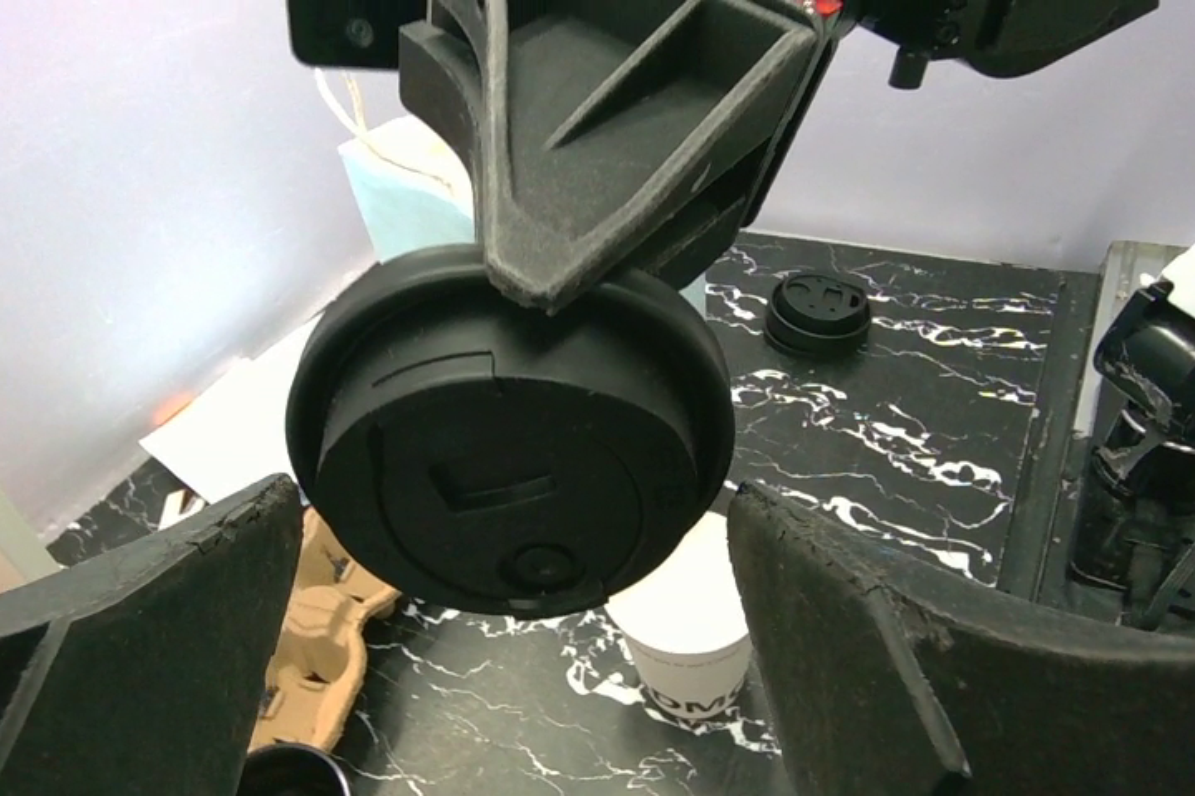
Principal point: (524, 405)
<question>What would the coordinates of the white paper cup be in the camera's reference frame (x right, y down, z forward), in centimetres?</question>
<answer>[7.6, 10.5, 35.9]</answer>
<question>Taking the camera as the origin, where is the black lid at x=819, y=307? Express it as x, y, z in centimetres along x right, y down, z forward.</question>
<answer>[25.2, -8.4, 61.3]</answer>
